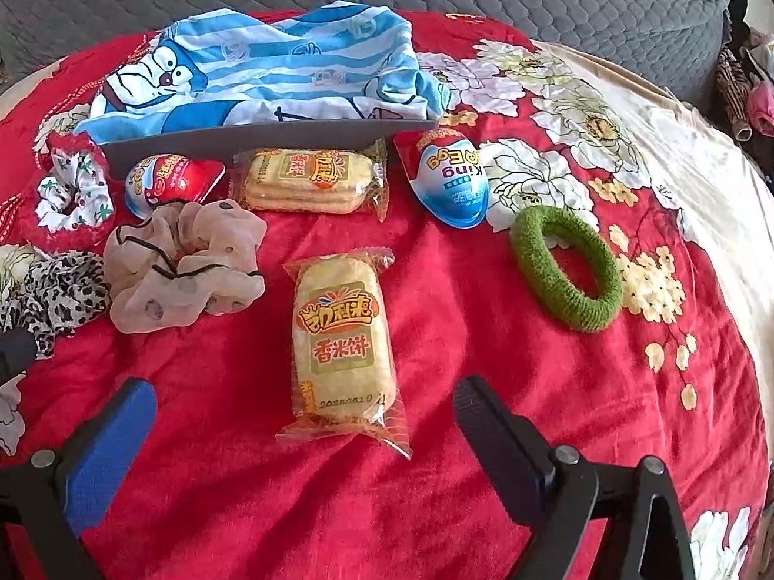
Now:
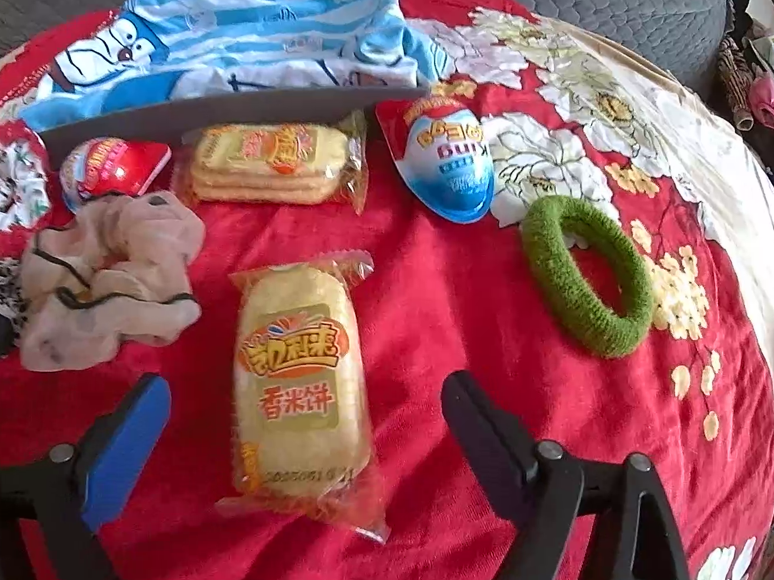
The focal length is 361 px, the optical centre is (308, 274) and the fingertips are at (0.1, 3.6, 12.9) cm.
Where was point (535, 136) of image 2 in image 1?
[526, 158]
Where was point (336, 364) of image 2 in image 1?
[370, 321]
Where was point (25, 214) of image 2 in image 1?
[89, 216]
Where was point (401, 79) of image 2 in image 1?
[414, 114]
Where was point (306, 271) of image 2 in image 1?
[345, 259]
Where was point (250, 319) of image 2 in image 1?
[304, 293]
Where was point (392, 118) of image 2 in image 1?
[407, 146]
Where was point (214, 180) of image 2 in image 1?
[267, 192]
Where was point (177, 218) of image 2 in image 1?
[247, 218]
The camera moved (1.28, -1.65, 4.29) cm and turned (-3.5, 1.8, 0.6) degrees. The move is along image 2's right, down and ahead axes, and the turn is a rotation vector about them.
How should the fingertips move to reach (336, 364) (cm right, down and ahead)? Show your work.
In image 1: (370, 321)
Lens distortion: small
Without the rotation = (370, 321) rotated by (3.5, -1.8, -0.6) degrees = (358, 298)
Parallax in y = 298 - 364 = -66 px
Pixels from centre = 298 - 274 = 24 px
Depth = (focal length * move down - pixels from centre * move ahead) / parallax = (361 * (-1.65) - 24 * 4.29) / (-66) = (-595.65 - 102.96) / (-66) = -698.61 / (-66) = 10.6 cm
Right of the camera = (x - centre x) * depth / focal length = (336 - 308) * 10.6 / 361 = 0.8 cm
Down from the camera = (y - centre y) * depth / focal length = (364 - 274) * 10.6 / 361 = 2.6 cm
From the fingertips = (right, down, depth) - fingertips = (0.8, 2.6, 10.6) - (0.1, 3.6, 12.9) = (0.7, -1.0, -2.3) cm
Between the fingers? maybe
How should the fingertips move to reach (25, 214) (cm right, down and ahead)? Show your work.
In image 1: (89, 216)
Lens distortion: too large to triangulate
Depth ≈ 17.5 cm
Right of the camera ≈ -18.0 cm
Down from the camera ≈ -3.8 cm
From the fingertips = (right, down, depth) - fingertips = (-18.0, -3.8, 17.5) - (0.1, 3.6, 12.9) = (-18.1, -7.4, 4.6) cm
Between the fingers? no
